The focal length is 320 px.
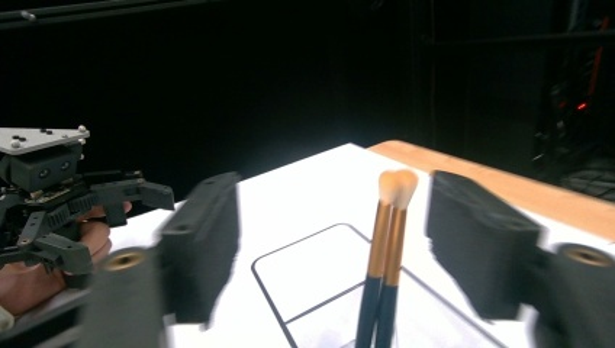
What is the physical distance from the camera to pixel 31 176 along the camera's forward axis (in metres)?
0.261

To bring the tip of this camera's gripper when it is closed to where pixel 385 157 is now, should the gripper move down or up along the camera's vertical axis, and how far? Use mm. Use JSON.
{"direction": "up", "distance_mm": 34}

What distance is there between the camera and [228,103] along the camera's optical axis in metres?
1.087

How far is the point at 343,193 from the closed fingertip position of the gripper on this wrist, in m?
0.328

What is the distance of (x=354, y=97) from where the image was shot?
1.329m

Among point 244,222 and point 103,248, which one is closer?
point 103,248

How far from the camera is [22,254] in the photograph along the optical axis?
22.9 centimetres

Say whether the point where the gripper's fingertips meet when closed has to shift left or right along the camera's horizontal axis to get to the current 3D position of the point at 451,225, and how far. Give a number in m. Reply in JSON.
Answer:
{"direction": "right", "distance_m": 0.030}

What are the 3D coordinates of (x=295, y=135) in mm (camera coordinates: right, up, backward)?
(-46, 151, -1242)

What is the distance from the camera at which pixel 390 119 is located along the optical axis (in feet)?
4.751

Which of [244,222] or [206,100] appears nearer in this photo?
[244,222]

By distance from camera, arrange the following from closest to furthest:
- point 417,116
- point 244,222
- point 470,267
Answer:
point 470,267
point 244,222
point 417,116

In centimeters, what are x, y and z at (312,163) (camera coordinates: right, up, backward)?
(1.0, 1.9, -54.6)

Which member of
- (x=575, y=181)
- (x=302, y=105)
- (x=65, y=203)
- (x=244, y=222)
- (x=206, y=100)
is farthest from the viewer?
(x=575, y=181)

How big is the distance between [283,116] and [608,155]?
168.7cm

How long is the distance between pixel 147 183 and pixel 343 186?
25.3cm

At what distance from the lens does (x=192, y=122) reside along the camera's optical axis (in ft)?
3.432

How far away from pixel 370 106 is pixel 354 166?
0.932 meters

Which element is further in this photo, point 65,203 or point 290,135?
point 290,135

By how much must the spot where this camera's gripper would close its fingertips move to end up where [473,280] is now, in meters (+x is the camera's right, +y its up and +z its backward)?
(0.032, -0.020, 0.036)

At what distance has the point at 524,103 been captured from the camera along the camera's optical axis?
1.320 metres

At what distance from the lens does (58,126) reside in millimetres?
885

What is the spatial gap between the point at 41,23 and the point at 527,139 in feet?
5.748

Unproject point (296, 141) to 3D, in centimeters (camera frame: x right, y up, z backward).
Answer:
(-4.1, 12.9, -125.1)

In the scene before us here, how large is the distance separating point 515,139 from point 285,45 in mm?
1089

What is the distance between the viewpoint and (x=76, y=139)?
0.286m

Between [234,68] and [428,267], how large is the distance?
0.967 meters
